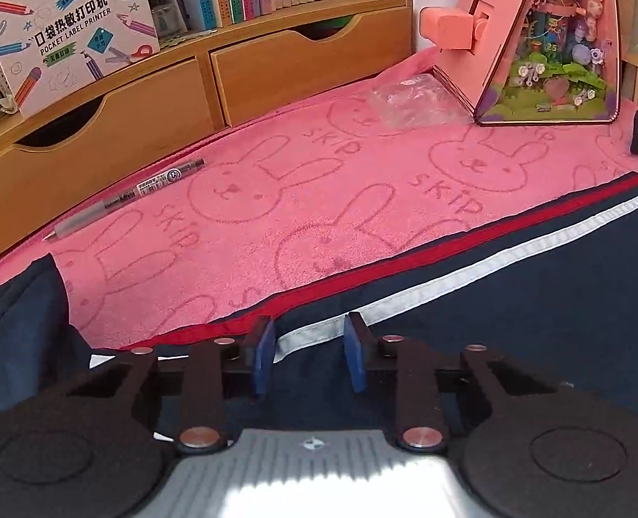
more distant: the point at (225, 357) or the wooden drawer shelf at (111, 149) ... The wooden drawer shelf at (111, 149)
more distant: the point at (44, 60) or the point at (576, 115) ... The point at (576, 115)
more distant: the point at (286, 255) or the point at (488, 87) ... The point at (488, 87)
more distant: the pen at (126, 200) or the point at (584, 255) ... The pen at (126, 200)
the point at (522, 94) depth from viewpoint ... 27.2cm
